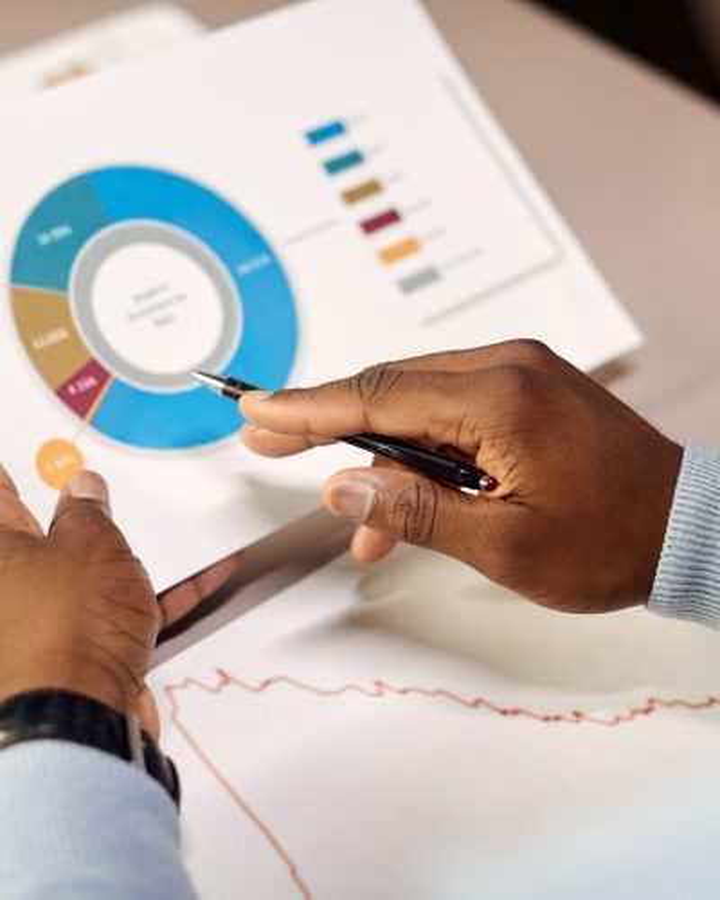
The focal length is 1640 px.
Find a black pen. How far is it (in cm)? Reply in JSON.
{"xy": [380, 445], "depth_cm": 66.4}
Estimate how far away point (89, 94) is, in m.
0.754
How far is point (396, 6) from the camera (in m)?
0.838
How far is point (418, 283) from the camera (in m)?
0.789
